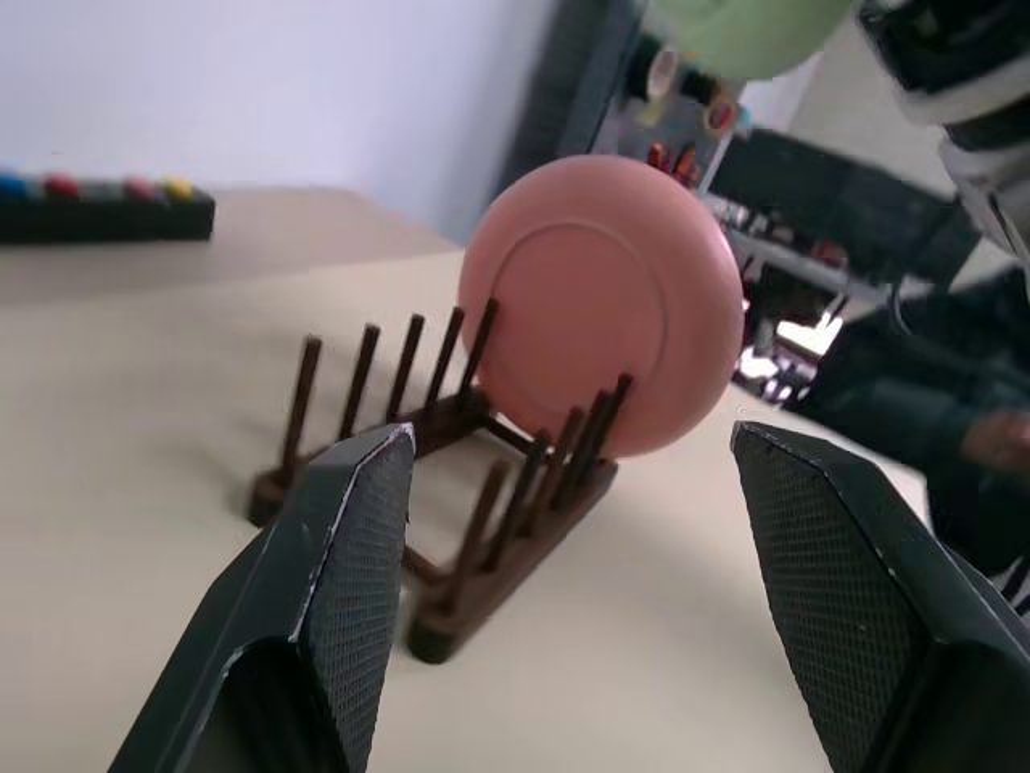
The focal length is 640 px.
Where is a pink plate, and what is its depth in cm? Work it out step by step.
Pixel: (605, 266)
Edge pixels: (466, 262), (740, 342)
Size in pixels = √((740 - 466)² + (342 - 262)²) = 285 px
Real size ≈ 17.5 cm
Distance = focal length · real size / size in pixels = 640 · 17.5 / 285 = 39.3 cm
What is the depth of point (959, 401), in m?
0.91
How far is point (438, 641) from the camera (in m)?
0.26
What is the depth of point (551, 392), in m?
0.40
